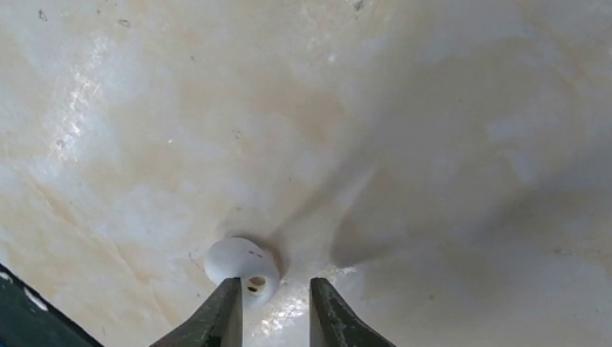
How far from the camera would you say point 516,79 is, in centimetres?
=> Roughly 10.9 cm
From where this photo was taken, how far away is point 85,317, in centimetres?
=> Roughly 22.2 cm
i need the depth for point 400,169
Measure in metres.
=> Roughly 0.129 m
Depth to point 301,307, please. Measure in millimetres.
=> Roughly 167 mm
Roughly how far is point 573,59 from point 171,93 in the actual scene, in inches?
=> Roughly 3.9 in
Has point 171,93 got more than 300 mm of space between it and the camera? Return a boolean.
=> False
